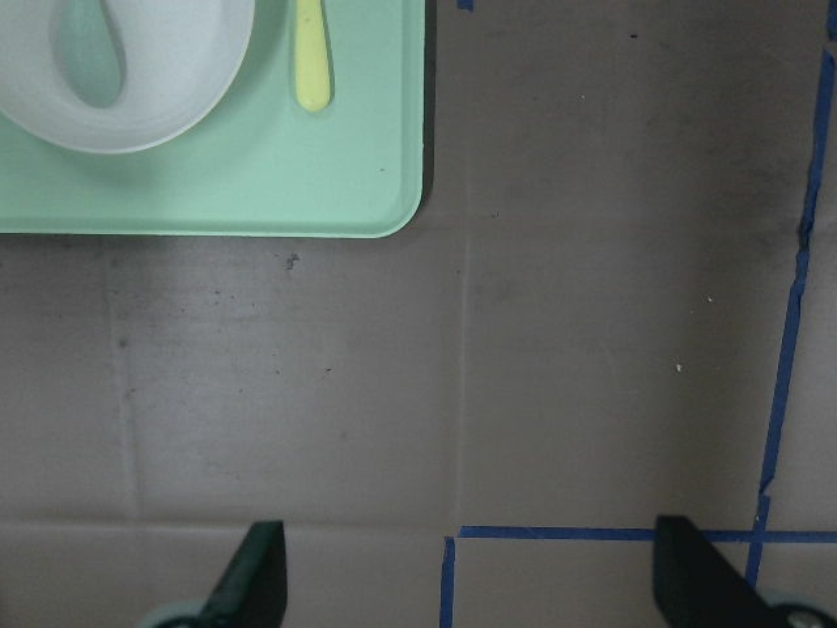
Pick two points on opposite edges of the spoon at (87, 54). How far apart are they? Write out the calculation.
Physical span ≈ 4.2 cm
Endpoints: (58, 54), (123, 54)
Span in pixels = 123 − 58 = 65 px
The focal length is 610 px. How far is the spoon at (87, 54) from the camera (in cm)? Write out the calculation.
Depth = focal length × physical span ÷ span in pixels = 610 × 4.2 ÷ 65 = 39.4 cm
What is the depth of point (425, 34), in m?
0.384
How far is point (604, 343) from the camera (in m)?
0.430
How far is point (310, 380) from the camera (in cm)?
43.8
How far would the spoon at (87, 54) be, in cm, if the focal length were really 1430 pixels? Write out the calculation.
Depth = focal length × physical span ÷ span in pixels = 1430 × 4.2 ÷ 65 = 92.4 cm
